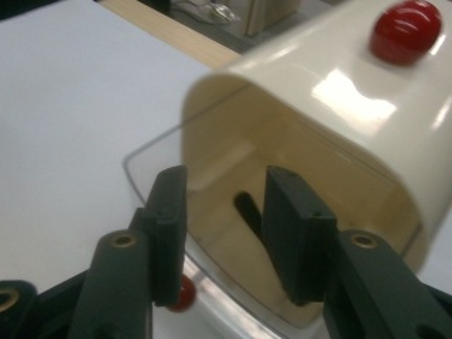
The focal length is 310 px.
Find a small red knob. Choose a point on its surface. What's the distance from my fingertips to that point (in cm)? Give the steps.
Where the fingertips would meet: at (222, 193), depth ≈ 11.2 cm
Small red knob: at (407, 26), depth ≈ 13.1 cm
Forward = object depth - fingertip depth = 13.1 - 11.2 = 1.9 cm
Right of the fingertips ≈ 8.1 cm
Down from the fingertips ≈ -7.0 cm
Distance = sqrt(forward^2 + right^2 + down^2) = sqrt(1.9^2 + 8.1^2 + (-7.0)^2) = 10.9 cm
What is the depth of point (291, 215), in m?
0.08
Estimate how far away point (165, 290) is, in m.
0.07
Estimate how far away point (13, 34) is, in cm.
50.0
